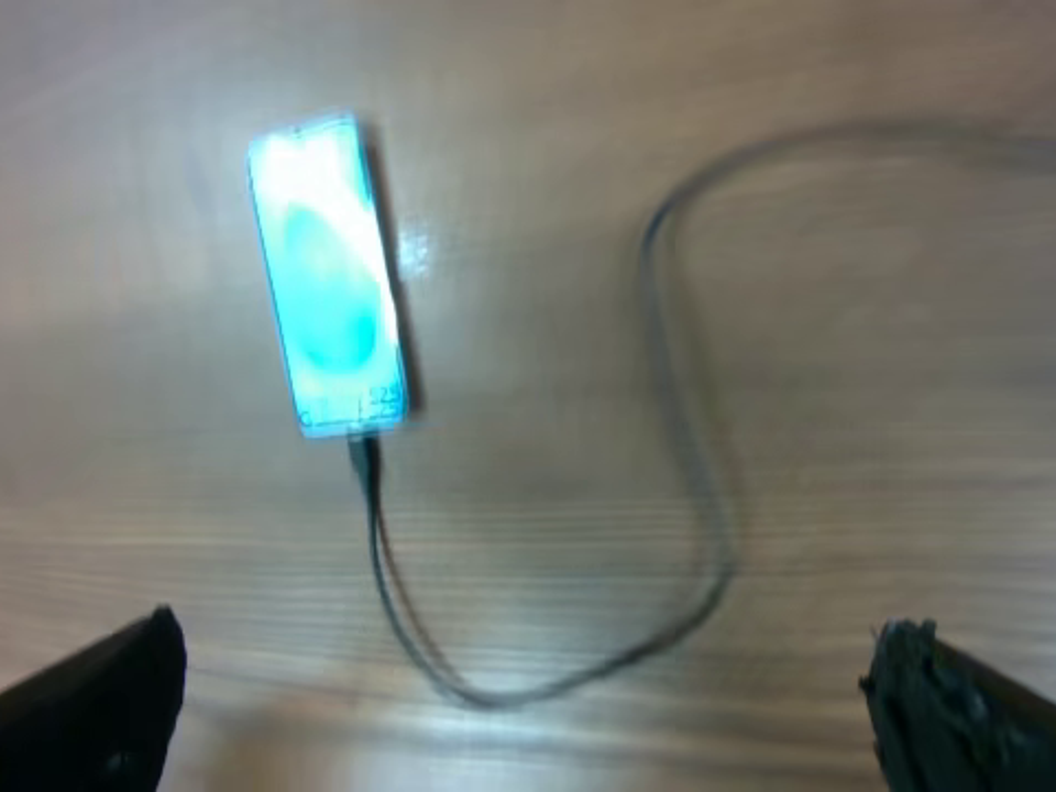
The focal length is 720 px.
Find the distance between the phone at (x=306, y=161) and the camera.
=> Somewhere near 0.345 m.
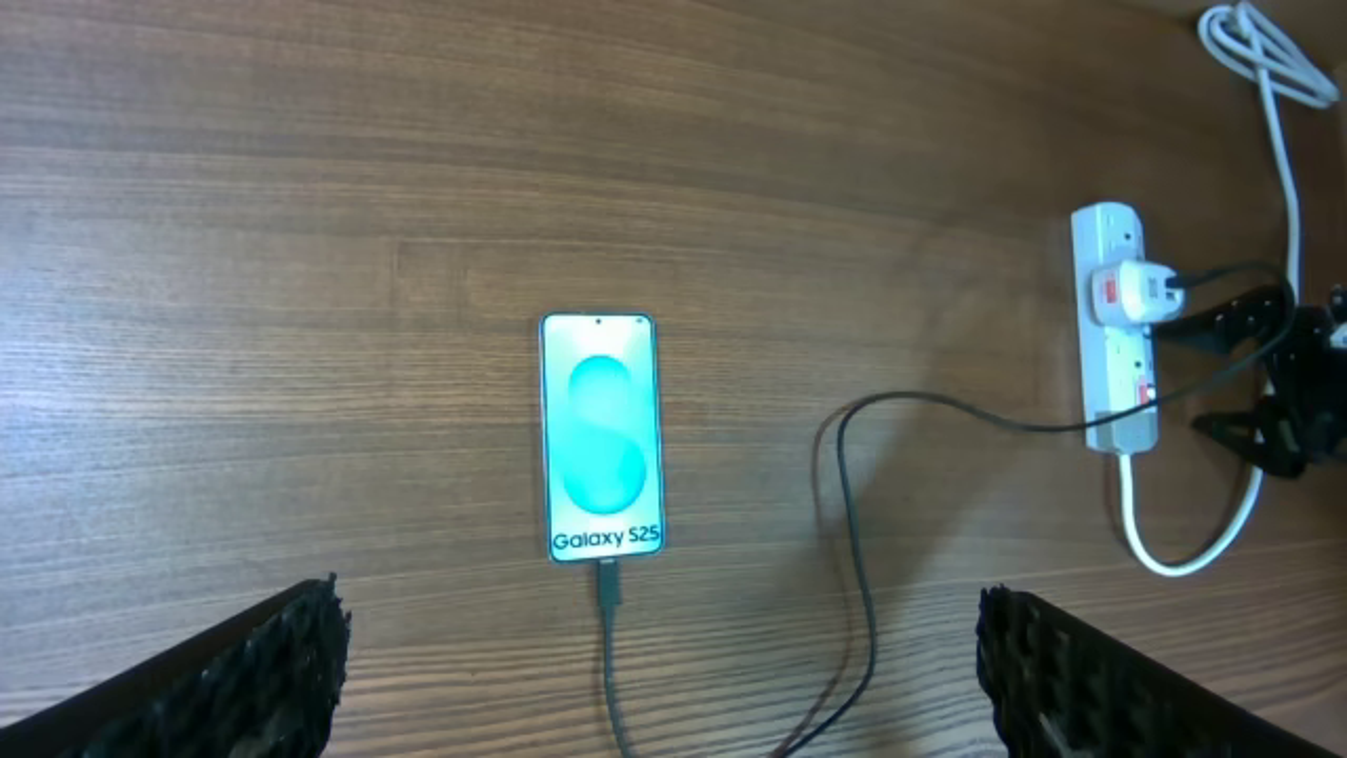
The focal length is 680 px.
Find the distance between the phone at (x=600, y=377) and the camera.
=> Somewhere near 0.412 m.
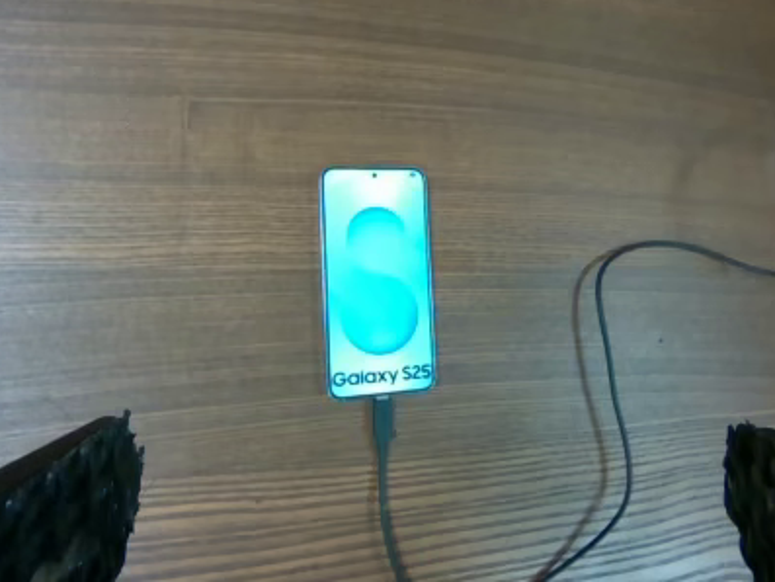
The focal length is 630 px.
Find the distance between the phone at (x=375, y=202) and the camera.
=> Somewhere near 0.413 m.
